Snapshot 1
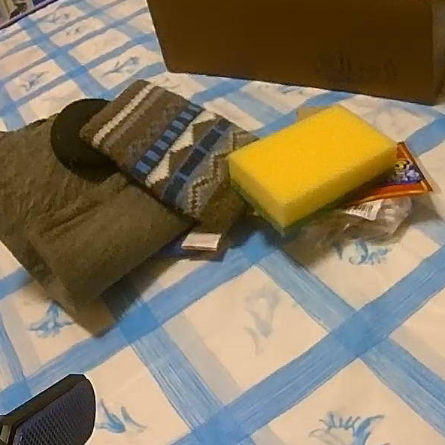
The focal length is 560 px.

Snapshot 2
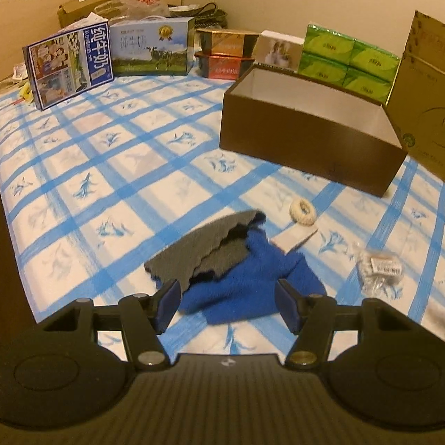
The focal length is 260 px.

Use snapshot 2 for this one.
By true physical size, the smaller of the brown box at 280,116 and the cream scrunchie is the cream scrunchie.
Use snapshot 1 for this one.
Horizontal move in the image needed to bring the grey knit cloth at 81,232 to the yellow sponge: right.
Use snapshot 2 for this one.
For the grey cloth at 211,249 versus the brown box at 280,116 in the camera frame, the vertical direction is down.
